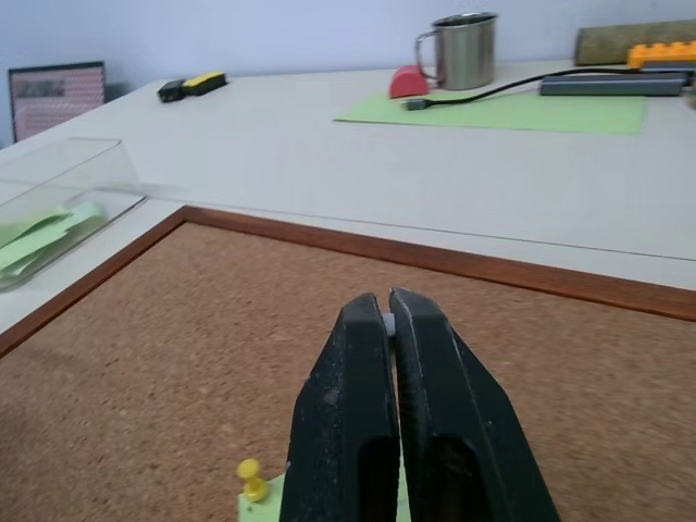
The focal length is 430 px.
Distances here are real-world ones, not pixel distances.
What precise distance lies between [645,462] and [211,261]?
0.765ft

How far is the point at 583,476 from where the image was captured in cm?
13.4

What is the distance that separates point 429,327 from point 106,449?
0.159 meters

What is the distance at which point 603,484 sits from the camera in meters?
0.131

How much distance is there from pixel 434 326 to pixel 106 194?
38.0 centimetres

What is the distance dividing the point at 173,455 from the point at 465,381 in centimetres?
14.1

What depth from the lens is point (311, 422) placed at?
63 millimetres

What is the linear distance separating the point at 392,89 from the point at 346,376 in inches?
19.46

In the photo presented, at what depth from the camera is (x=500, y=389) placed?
2.64 inches

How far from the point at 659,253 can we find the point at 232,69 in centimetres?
73.5

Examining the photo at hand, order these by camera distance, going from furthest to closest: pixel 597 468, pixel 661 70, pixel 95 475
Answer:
1. pixel 661 70
2. pixel 95 475
3. pixel 597 468

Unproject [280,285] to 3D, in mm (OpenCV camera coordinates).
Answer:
(-35, 13, 237)

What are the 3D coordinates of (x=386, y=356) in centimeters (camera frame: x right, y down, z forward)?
(0.7, 1.6, 7.2)

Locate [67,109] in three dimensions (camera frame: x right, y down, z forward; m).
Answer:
(-0.578, -0.322, 0.891)

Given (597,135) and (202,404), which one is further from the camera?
(597,135)

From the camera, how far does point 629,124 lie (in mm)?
356

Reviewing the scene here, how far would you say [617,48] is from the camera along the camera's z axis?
483mm

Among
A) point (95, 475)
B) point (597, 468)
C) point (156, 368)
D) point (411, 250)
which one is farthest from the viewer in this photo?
point (411, 250)

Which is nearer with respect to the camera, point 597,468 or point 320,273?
point 597,468

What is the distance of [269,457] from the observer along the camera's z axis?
0.157 meters

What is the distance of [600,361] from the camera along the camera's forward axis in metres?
0.166

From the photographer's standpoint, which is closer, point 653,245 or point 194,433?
point 194,433

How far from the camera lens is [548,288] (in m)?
0.199
